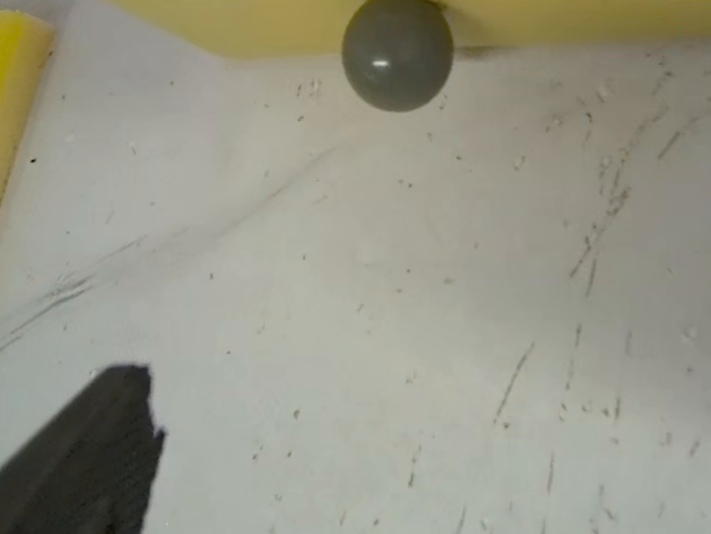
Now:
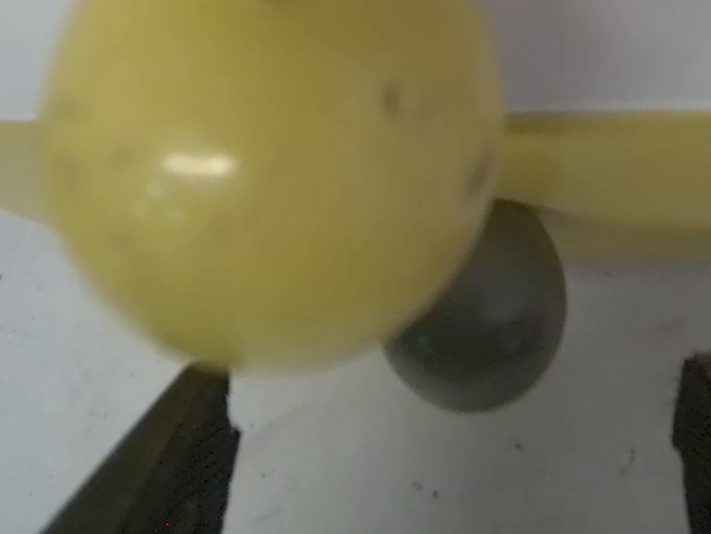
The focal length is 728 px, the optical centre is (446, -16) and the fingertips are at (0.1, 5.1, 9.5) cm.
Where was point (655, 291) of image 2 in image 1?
[546, 65]
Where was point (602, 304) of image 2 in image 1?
[512, 73]
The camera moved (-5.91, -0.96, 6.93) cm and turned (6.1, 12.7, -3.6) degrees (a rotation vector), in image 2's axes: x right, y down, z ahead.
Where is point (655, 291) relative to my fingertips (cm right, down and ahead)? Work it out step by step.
In image 1: (546, 65)
Lens distortion: small
Corrected for the turn = (546, 65) rotated by (-6.1, -12.7, 3.6) degrees = (376, 145)
Shift in x = 376 - 655 = -279 px
Pixels from centre = 376 - 446 = -70 px
Depth = (focal length · move right - pixels from centre · move ahead) / shift = (728 · (-5.91) - (-70) · 6.93) / (-279) = (-4302.48 - (-485.1)) / (-279) = -3817.38 / (-279) = 13.7 cm
Right of the camera ≈ 3.9 cm
Down from the camera ≈ 5.4 cm
From the fingertips = (right, down, depth) - fingertips = (3.9, 5.4, 13.7) - (0.1, 5.1, 9.5) = (3.8, 0.3, 4.2) cm
Is that point where the fingertips would close? no
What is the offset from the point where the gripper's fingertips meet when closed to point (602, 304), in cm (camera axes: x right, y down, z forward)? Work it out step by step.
In image 1: (512, 73)
Lens distortion: small
Corrected for the turn = (512, 73) rotated by (-6.1, -12.7, 3.6) degrees = (341, 153)
Shift in x = 341 - 602 = -261 px
Pixels from centre = 341 - 446 = -105 px
Depth = (focal length · move right - pixels from centre · move ahead) / shift = (728 · (-5.91) - (-105) · 6.93) / (-261) = (-4302.48 - (-727.65)) / (-261) = -3574.83 / (-261) = 13.7 cm
Right of the camera ≈ 2.9 cm
Down from the camera ≈ 5.6 cm
From the fingertips = (right, down, depth) - fingertips = (2.9, 5.6, 13.7) - (0.1, 5.1, 9.5) = (2.8, 0.5, 4.2) cm
Is that point where the fingertips would close? no
